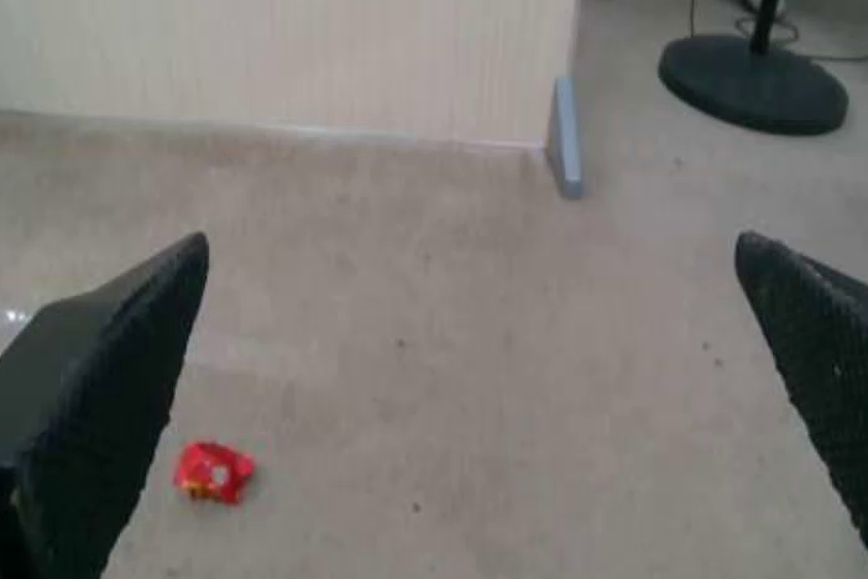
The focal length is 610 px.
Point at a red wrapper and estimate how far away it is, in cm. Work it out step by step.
Location: (214, 470)
Endpoints: (178, 461), (247, 484)
Size in pixels = √((247 - 178)² + (484 - 461)²) = 73 px
True size ≈ 6.6 cm
Distance = focal length × true size / size in pixels = 610 × 6.6 / 73 = 55.2 cm
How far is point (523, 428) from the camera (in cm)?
63.6
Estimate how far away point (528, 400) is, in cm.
66.5
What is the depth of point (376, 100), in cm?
108.9
